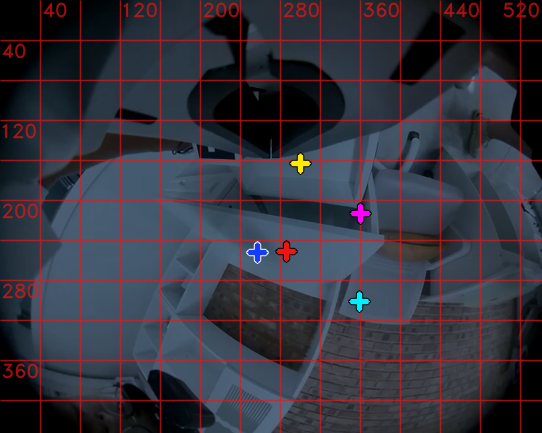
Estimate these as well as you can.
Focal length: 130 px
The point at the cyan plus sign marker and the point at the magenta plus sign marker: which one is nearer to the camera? point at the magenta plus sign marker
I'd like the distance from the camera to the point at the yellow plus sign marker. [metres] 0.34
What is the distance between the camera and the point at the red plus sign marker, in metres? 0.37
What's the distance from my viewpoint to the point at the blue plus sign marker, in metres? 0.53
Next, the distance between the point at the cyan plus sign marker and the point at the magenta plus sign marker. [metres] 0.55
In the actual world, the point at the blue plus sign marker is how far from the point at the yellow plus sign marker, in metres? 0.38
